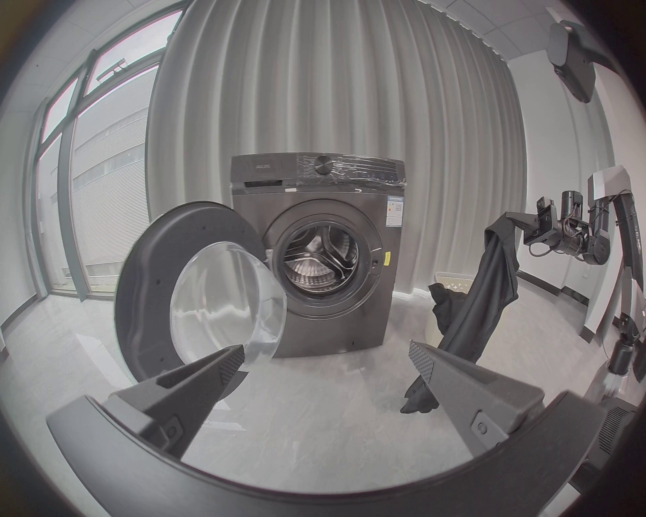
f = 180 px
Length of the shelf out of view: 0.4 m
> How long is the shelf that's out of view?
The shelf is 0.4 m long.
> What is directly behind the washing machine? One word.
Curtain
> distance camera the machine @ 323,248
Round it.
about 89 cm
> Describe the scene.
A dark front-loading appliance stands in front of a pleated grey curtain, with its round front wide open. On the right, a robot arm holds up a piece of black fabric near a light-coloured container. The gripper's two dark jaws are in the foreground, and tall windows are on the left.
> Between point 415,178 and point 200,118, what's closest to the camera?
point 200,118
> Distance from camera to point 456,173: does it exceed 300 cm? (yes/no)
no
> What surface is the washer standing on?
It stands on a pale, smooth, shiny floor.
